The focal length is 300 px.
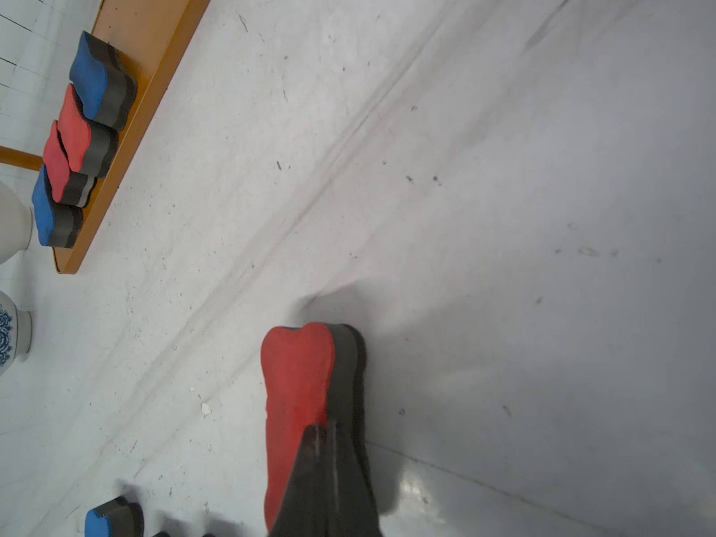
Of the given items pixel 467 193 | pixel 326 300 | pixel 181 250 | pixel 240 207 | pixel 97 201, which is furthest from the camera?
pixel 97 201

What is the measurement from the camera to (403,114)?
113 millimetres

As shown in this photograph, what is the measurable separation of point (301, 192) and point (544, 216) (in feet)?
0.297

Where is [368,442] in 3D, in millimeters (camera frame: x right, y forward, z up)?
(3, 113, -61)

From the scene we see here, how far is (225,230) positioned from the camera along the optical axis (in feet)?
0.512

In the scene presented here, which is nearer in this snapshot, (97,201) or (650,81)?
(650,81)

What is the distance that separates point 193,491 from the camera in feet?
0.514

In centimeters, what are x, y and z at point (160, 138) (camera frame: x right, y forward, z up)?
(-13.9, 19.6, 8.5)

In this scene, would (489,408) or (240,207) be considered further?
(240,207)

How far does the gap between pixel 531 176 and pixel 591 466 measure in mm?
74

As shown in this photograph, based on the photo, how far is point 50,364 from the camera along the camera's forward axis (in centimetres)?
27.7

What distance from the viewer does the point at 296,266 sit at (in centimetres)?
13.2

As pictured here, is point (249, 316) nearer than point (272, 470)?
No

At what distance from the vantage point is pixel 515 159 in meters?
0.096

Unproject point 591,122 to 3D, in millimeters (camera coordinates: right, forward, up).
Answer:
(62, 88, 36)

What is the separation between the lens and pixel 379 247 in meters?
0.115

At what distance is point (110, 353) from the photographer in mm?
213

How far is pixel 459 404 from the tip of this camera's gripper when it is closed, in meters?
0.044

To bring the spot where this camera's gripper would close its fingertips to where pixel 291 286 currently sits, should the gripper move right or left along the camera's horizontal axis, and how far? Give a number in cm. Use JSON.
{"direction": "left", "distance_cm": 2.0}

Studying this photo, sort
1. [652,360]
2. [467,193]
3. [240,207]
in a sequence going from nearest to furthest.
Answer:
[652,360], [467,193], [240,207]

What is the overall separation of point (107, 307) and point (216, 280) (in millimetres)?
143

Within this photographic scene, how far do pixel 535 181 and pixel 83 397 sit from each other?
344mm

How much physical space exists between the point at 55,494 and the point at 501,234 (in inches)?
16.39

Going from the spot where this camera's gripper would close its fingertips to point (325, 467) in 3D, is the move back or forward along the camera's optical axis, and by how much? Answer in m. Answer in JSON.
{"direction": "back", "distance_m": 0.020}

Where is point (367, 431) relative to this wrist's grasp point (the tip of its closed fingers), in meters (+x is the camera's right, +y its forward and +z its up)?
(0.013, 0.019, -0.006)

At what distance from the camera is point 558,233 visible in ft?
0.297

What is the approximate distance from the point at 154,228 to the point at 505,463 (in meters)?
0.223
